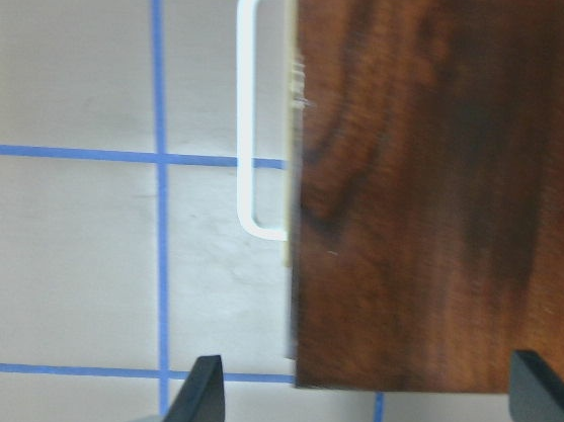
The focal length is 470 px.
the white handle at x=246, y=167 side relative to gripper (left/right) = left
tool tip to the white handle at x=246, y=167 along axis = 32.6 cm
